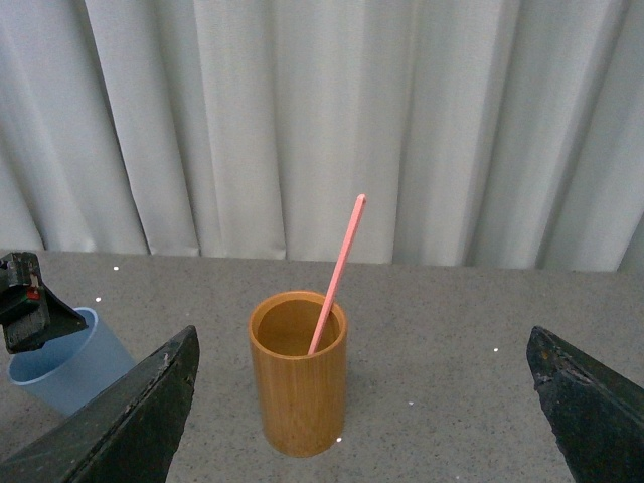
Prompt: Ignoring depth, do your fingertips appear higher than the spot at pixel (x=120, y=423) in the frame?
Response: yes

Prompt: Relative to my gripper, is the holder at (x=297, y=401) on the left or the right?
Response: left

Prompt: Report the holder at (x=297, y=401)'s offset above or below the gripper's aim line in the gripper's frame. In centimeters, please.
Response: down 19.9

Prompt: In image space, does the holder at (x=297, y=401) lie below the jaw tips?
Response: yes

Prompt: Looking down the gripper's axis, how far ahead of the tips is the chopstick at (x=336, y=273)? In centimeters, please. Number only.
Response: 20.6

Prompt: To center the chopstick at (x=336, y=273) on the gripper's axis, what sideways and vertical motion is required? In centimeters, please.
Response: right 0.3; down 11.9

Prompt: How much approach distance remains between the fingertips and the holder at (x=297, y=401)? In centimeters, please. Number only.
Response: 13.9

